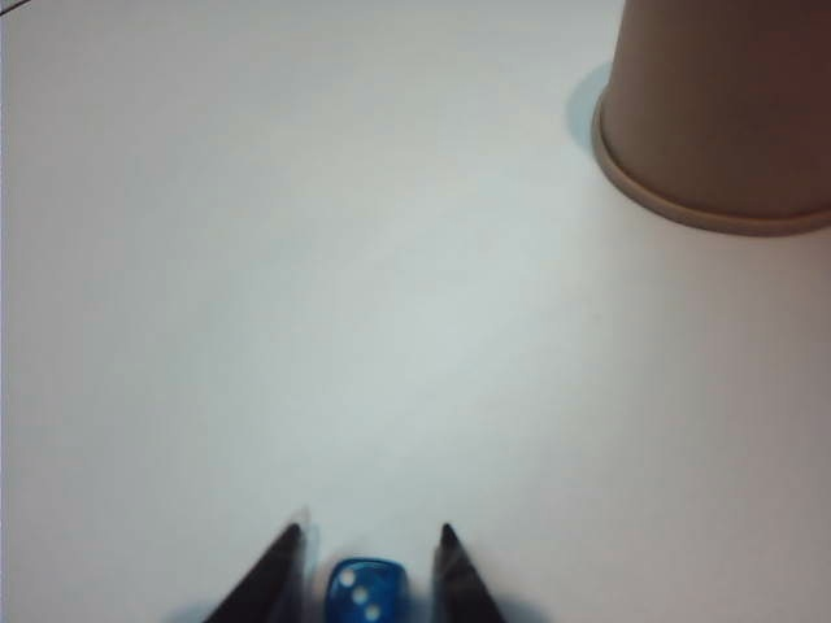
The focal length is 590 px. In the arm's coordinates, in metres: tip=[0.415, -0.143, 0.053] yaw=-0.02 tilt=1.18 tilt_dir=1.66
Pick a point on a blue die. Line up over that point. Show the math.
Blue die: at (361, 593)
Spot straight below the gripper: (384, 563)
Offset right in the picture ≈ -0.003 m
Offset up in the picture ≈ -0.005 m
Picture right, in the arm's axes = (cos(yaw), sin(yaw)) = (cos(-0.02), sin(-0.02)) = (1.000, -0.020)
Picture up, in the arm's axes = (-sin(yaw), cos(yaw)) = (0.020, 1.000)
Move = offset right × picture right + offset up × picture up = -0.003 × (1.000, -0.020) + (-0.005) × (0.020, 1.000) = (-0.003, -0.005) m
Goal = tip + move = (0.415, -0.143) + (-0.003, -0.005) = (0.412, -0.148) m
Length of the move = √((-0.003)² + (-0.005)²) = 0.006 m
Lined up to begin with (within 0.02 m)? 0.006 < 0.02, so yes
